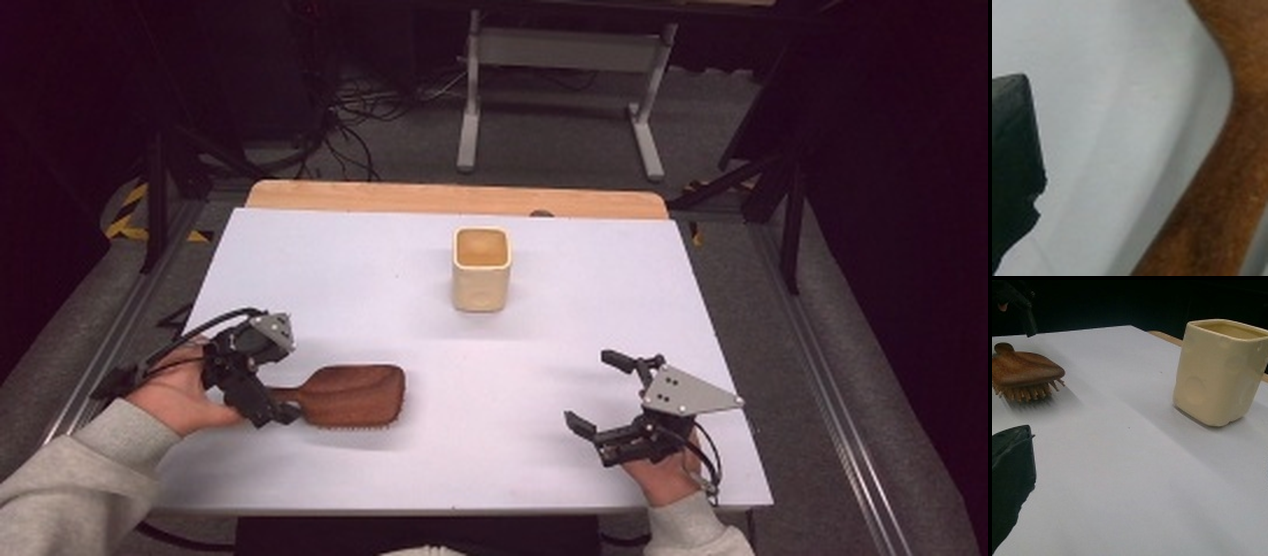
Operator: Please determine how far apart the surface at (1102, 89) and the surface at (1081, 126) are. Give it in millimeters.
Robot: 11 millimetres
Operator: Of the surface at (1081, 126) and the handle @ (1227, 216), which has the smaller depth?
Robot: The handle @ (1227, 216)
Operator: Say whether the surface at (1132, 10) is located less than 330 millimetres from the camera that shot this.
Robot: Yep
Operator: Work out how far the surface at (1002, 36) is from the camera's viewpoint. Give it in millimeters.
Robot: 145 millimetres
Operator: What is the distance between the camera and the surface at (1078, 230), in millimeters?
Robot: 143 millimetres
